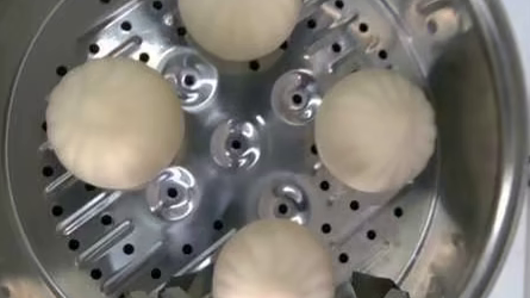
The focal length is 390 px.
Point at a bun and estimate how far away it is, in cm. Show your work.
Pixel: (274, 268)
Edges: (214, 268), (331, 268)
Span in pixels = 331 - 214 = 117 px
Physical span ~ 6.7 cm
Distance from the camera = focal length * physical span / span in pixels = 390 * 6.7 / 117 = 22.3 cm
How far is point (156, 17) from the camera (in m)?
0.251
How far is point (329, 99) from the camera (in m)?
0.237
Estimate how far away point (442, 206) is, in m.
0.255
